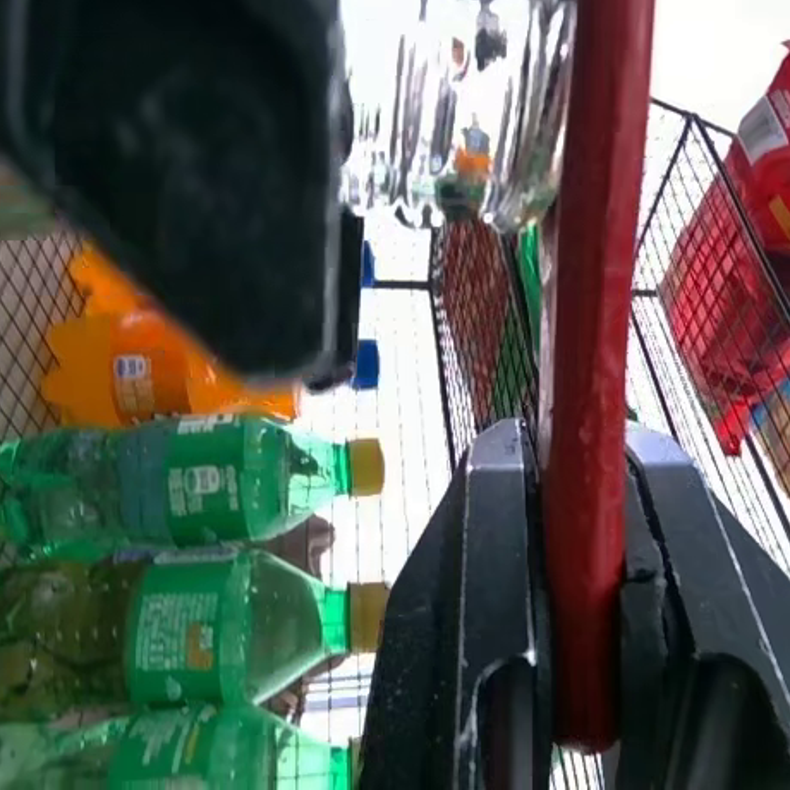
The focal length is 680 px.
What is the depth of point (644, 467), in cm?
7.6
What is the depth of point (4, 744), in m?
0.250
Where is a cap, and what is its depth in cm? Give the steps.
Position in the image: (366, 455)
Edges: (364, 438), (369, 495)
Span in the image = sqrt((369 - 364)^2 + (495 - 438)^2) = 57 px
True span: about 2.8 cm
Distance = focal length * true span / span in the image = 680 * 2.8 / 57 = 33.4 cm
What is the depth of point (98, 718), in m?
0.254
